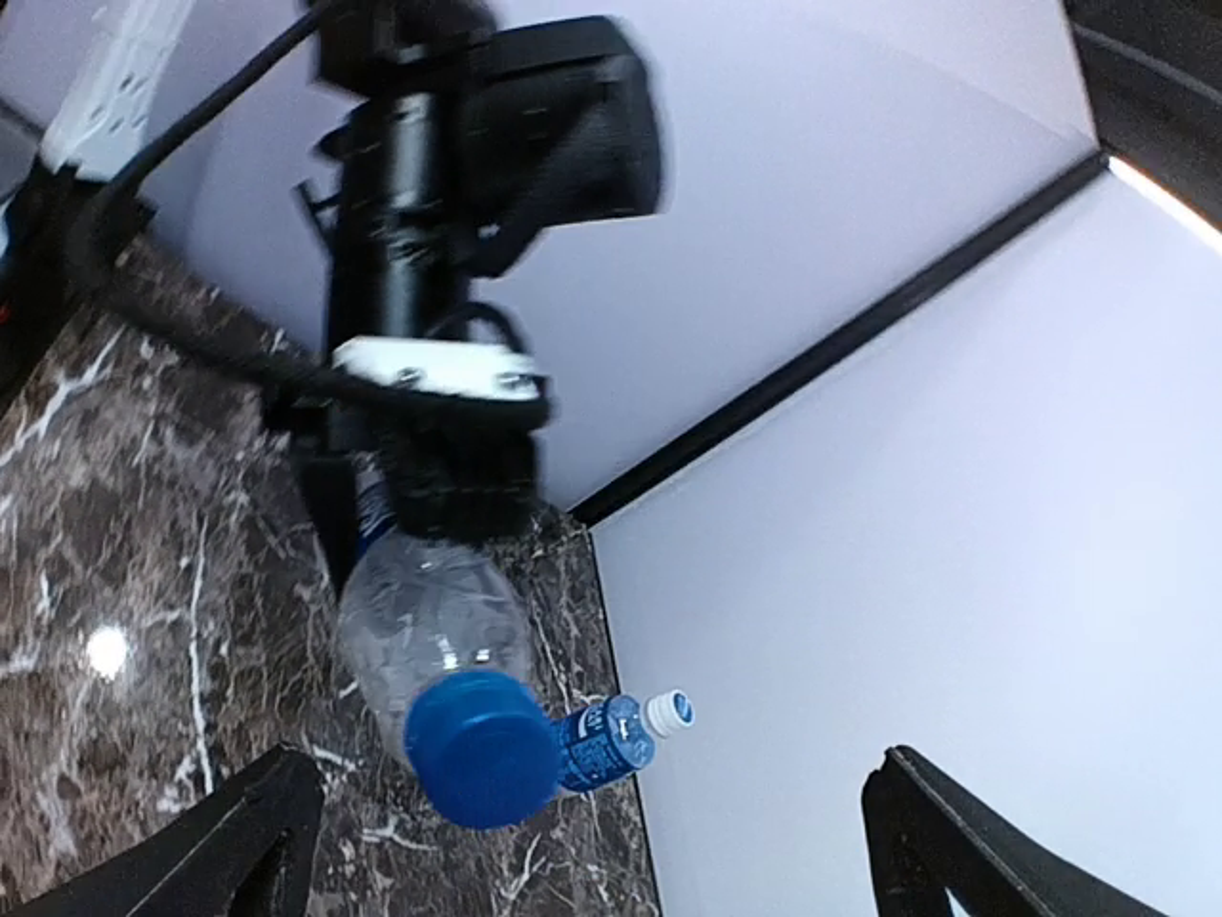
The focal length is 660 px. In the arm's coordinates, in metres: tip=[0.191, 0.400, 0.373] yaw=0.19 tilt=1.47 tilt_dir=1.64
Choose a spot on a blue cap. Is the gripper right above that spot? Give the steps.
Blue cap: pixel (482, 749)
Where the gripper would land: (91, 907)
Offset right in the image ≈ -0.003 m
Offset up in the image ≈ 0.016 m
Image right, in the arm's axes = (cos(yaw), sin(yaw)) = (cos(0.19), sin(0.19)) = (0.982, 0.189)
Image up, in the arm's axes = (-sin(yaw), cos(yaw)) = (-0.189, 0.982)
Move = offset right × image right + offset up × image up = -0.003 × (0.982, 0.189) + 0.016 × (-0.189, 0.982) = (-0.006, 0.015) m
Target = tip + move = (0.191, 0.400) + (-0.006, 0.015) = (0.185, 0.415) m
Distance to move = √((-0.006)² + 0.015²) = 0.016 m
Lined up (within 0.02 m)? 0.016 < 0.02, so yes
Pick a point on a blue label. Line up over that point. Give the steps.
Blue label: pixel (592, 763)
Where the gripper would land: (91, 907)
Offset right in the image ≈ 0.262 m
Offset up in the image ≈ 0.199 m
Image right, in the arm's axes = (cos(yaw), sin(yaw)) = (cos(0.19), sin(0.19)) = (0.982, 0.189)
Image up, in the arm's axes = (-sin(yaw), cos(yaw)) = (-0.189, 0.982)
Move = offset right × image right + offset up × image up = 0.262 × (0.982, 0.189) + 0.199 × (-0.189, 0.982) = (0.220, 0.245) m
Target = tip + move = (0.191, 0.400) + (0.220, 0.245) = (0.411, 0.645) m
Distance to move = √(0.220² + 0.245²) = 0.329 m
Already lined up (within 0.02 m)? 0.329 ≥ 0.02, so no
